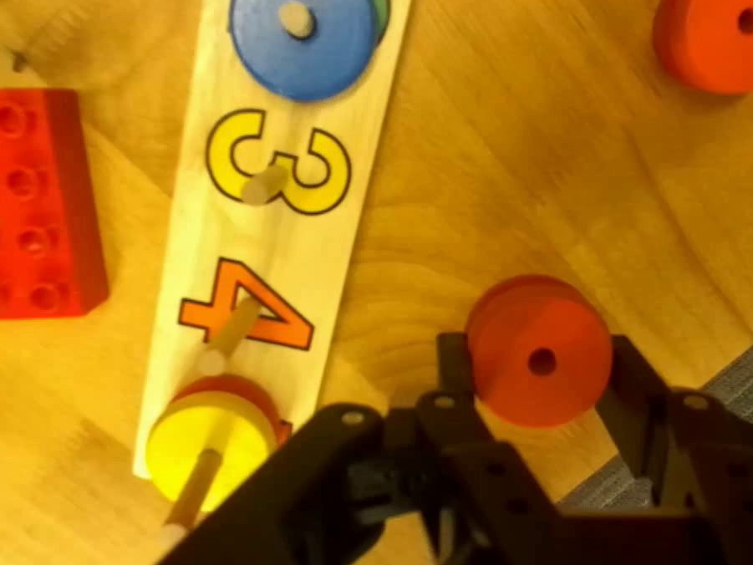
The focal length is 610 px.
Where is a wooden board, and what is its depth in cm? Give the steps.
Position in the image: (220, 231)
Opposite edges: (170, 216), (353, 244)
Size in pixels = √((353 - 170)² + (244 - 216)²) = 185 px
Actual size ≈ 5.3 cm
Depth = focal length × actual size / size in pixels = 610 × 5.3 / 185 = 17.5 cm
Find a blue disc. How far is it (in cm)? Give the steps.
Position in the image: (304, 52)
Opposite edges: (234, 45), (377, 45)
Size in pixels = 377 - 234 = 143 px
Actual size ≈ 3.6 cm
Depth = focal length × actual size / size in pixels = 610 × 3.6 / 143 = 15.4 cm
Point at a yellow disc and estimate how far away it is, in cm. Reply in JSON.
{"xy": [208, 445], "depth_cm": 18.0}
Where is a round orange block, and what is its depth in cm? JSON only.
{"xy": [547, 391], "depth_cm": 16.4}
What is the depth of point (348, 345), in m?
0.207
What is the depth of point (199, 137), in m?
0.172
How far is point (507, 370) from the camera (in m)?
0.163
